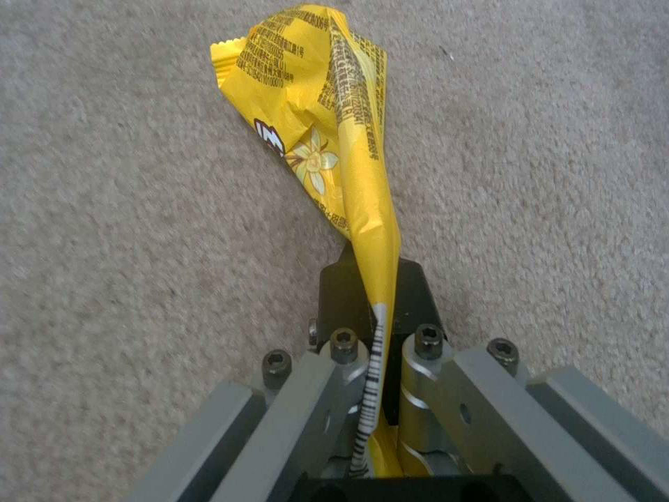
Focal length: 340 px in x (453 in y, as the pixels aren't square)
Which has the larger depth value, the spot at pixel (206, 70) or the spot at pixel (252, 84)?
=> spot at pixel (206, 70)
In terms of depth, which comes first from the camera: the spot at pixel (239, 142) or the spot at pixel (314, 107)?
=> spot at pixel (314, 107)
In terms of depth, which comes first from the camera: the spot at pixel (523, 424) or the spot at pixel (392, 28)?
=> spot at pixel (523, 424)
